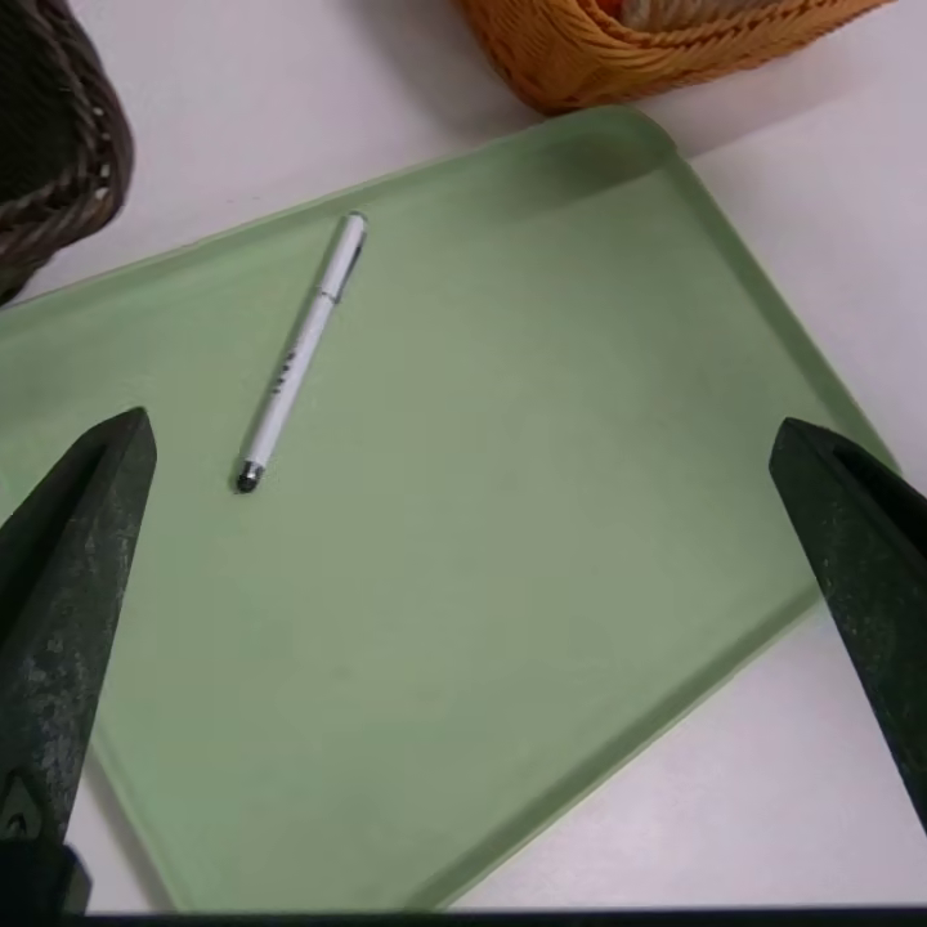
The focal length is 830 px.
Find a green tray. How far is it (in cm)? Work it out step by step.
Pixel: (424, 628)
Edge pixels: (289, 213), (586, 791)
Apparent size = sqrt((586 - 289)^2 + (791 - 213)^2) = 650 px
Real size ≈ 27.2 cm
Depth = focal length * real size / apparent size = 830 * 27.2 / 650 = 34.7 cm
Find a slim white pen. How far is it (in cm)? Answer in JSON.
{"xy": [349, 240], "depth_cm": 36.8}
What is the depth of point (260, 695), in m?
0.301
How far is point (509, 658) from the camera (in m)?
0.332
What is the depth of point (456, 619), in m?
0.331
